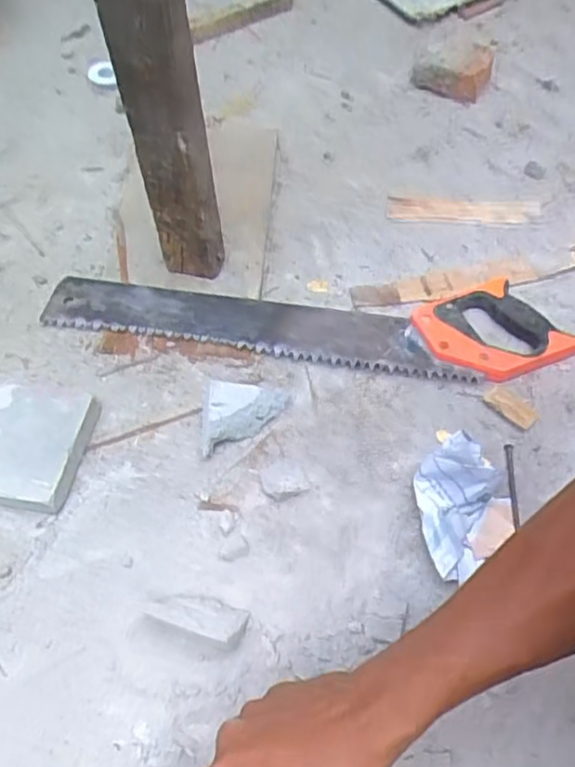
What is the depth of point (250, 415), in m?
0.649
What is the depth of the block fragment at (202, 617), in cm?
55.8
